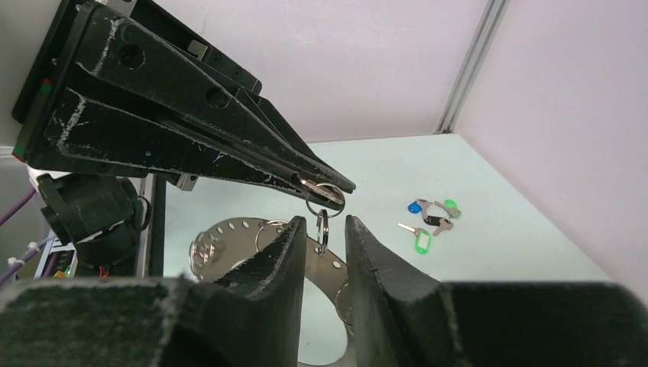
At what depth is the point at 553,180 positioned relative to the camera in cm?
64.2

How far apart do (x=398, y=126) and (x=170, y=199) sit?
1.923 ft

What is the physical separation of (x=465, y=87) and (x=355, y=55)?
12.21 inches

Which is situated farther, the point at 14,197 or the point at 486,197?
the point at 486,197

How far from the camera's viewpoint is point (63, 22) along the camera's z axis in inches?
4.25

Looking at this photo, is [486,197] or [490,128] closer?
[486,197]

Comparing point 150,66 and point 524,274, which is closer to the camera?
point 150,66

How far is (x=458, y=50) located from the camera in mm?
772

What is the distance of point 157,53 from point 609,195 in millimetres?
699

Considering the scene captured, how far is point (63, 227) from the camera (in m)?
0.35

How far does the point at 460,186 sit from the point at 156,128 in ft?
2.19

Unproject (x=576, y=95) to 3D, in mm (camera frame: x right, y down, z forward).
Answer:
(451, -161, 587)

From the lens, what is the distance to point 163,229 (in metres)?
0.51

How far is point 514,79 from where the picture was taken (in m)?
0.70

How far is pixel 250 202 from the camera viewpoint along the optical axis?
1.893 ft

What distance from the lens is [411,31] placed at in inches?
27.90

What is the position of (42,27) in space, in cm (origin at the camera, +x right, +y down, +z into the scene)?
(-9.4, -5.2, 10.8)

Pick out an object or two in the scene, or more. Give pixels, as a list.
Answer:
- shiny grey keyring (229, 231)
